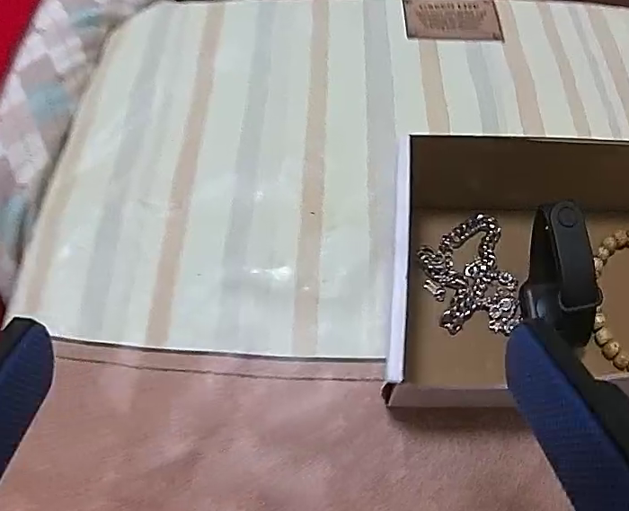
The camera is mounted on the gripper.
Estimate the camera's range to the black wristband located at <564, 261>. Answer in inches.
9.8 inches
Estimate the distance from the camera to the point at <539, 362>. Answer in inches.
3.9 inches
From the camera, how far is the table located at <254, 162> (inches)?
13.7 inches
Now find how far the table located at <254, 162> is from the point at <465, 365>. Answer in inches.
7.1 inches
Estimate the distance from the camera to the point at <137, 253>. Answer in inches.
12.9 inches
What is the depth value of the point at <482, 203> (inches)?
12.3 inches
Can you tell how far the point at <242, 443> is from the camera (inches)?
10.9 inches
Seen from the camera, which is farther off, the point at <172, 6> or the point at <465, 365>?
the point at <172, 6>
